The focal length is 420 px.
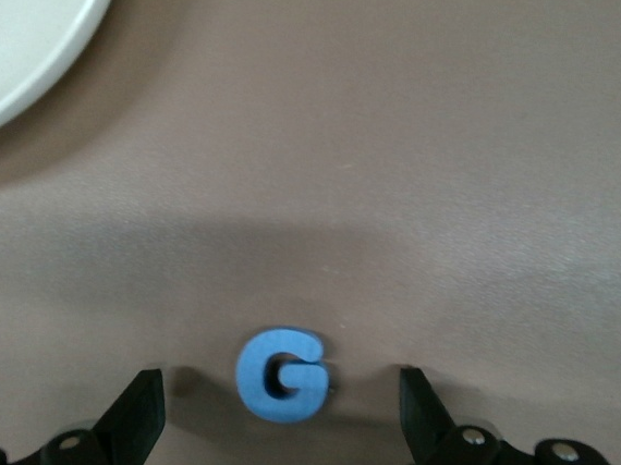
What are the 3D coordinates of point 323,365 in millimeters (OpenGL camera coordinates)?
(4, -46, -148)

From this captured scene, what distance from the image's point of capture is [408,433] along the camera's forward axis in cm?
13.7

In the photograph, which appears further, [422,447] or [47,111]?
[47,111]

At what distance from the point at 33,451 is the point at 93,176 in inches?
4.13

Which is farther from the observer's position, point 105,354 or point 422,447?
point 105,354

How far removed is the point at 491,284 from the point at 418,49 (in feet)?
0.292

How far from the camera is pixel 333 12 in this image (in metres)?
0.157

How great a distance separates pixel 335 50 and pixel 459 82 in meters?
0.047

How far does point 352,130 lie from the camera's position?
0.154 metres

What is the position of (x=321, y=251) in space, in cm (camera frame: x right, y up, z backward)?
(0.4, -0.7, -15.2)

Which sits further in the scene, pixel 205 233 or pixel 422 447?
pixel 205 233

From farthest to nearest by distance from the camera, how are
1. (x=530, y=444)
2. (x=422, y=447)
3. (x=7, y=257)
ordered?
(x=7, y=257), (x=530, y=444), (x=422, y=447)

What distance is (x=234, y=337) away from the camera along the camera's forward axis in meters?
0.153

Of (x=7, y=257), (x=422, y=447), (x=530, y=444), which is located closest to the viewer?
(x=422, y=447)

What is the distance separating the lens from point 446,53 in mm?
153

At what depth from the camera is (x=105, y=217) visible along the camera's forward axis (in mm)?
160

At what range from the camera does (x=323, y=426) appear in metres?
0.148

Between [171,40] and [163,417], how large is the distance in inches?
5.57

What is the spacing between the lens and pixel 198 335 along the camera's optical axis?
0.154 meters

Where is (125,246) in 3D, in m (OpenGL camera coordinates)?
(-0.070, -0.005, -0.159)

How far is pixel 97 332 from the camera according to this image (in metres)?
0.158

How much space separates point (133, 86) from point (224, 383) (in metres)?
0.118

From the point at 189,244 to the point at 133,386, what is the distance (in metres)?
0.051
